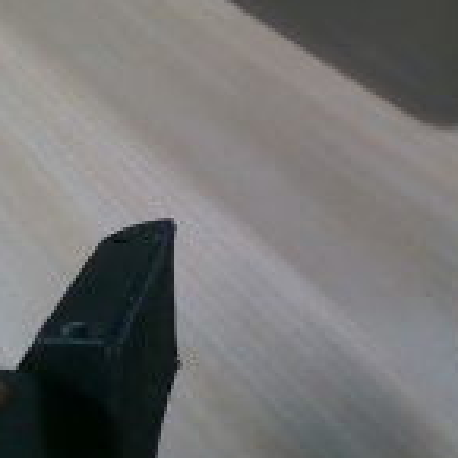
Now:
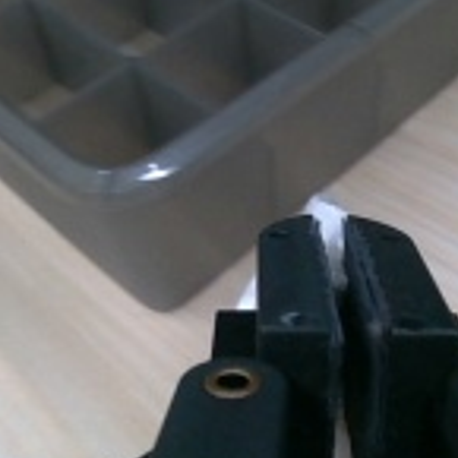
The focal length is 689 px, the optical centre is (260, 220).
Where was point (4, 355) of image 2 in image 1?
[211, 189]
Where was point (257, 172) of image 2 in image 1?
out of view
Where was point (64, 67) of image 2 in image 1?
out of view
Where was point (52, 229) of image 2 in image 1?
[242, 12]
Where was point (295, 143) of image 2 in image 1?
out of view
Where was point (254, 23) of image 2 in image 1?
out of view
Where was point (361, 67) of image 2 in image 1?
out of view
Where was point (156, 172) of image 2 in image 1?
out of view
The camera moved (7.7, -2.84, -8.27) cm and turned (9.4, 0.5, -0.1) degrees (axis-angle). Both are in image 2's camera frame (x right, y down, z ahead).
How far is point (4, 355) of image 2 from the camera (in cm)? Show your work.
In image 1: (211, 189)
Lens distortion: small
With the camera's turn undone = (211, 189) rotated by (-9.4, -0.5, 0.1) degrees = (205, 302)
Shift in x = 205 - 4 = 201 px
Pixels from centre = 205 - 260 = -55 px
Depth = (focal length * move right - pixels from centre * move ahead) / shift = (689 * 7.7 - (-55) * (-8.27)) / 201 = (5305.3 - 454.85) / 201 = 4850.45 / 201 = 24.1 cm
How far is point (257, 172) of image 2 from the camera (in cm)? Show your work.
In image 1: out of view, so can't triangulate
Depth ~ 22.8 cm
